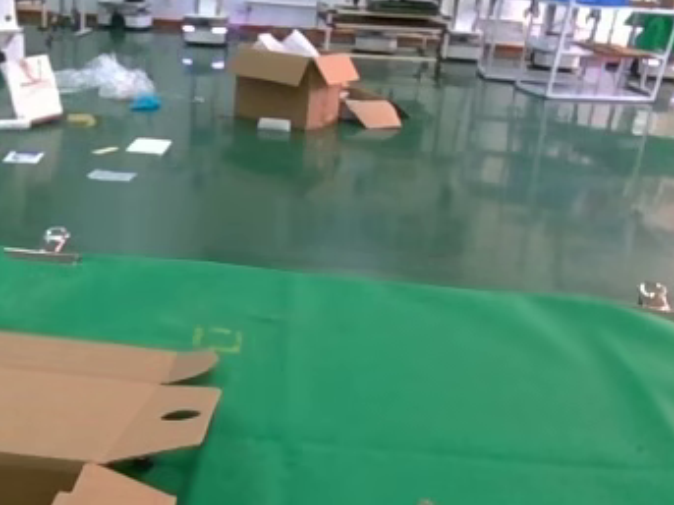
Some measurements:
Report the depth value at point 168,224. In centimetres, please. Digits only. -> 268.1
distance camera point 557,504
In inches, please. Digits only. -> 19.0
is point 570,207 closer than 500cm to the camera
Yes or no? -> Yes
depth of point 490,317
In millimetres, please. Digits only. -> 705
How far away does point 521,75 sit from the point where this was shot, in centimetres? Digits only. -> 544.9
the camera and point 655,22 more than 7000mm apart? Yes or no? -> No
